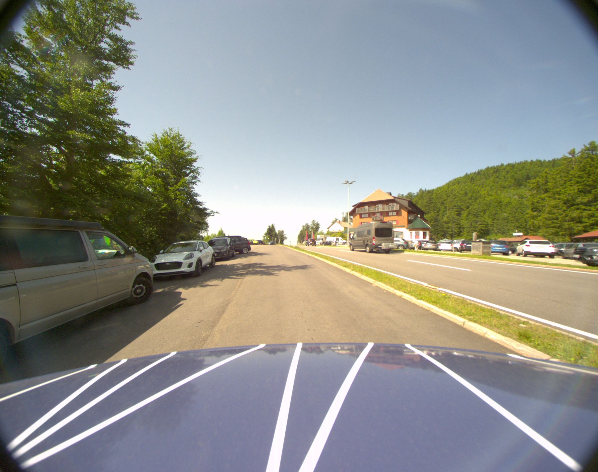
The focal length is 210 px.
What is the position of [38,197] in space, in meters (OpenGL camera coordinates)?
(-7.98, 1.24, -6.41)

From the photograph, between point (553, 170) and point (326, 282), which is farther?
point (553, 170)

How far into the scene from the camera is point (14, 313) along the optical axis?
110 inches

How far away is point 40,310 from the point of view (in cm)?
308

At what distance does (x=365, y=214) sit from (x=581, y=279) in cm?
6908

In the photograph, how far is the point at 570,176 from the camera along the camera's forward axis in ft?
135

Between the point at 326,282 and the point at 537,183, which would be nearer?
the point at 326,282

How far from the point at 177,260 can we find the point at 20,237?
17.5 feet

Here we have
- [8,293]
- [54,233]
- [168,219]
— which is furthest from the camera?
[168,219]

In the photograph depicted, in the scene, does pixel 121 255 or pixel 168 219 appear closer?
pixel 121 255

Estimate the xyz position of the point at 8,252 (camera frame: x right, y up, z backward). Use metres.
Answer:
(-3.98, -0.19, -2.87)

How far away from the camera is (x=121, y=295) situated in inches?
182

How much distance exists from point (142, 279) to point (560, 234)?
213 ft

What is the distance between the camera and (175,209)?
13.8 meters

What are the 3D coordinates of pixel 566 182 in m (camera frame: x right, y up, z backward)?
(54.47, 11.49, -43.01)

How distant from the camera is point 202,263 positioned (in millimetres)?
9565

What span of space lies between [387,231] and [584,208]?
50719 millimetres

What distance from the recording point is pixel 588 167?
127 ft

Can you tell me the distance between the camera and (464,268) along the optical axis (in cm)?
977

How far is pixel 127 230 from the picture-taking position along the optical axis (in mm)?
10189

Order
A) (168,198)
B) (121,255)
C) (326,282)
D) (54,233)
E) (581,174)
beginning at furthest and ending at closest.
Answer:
(581,174), (168,198), (326,282), (121,255), (54,233)

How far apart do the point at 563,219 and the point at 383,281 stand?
5762 cm

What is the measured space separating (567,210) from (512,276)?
55087mm
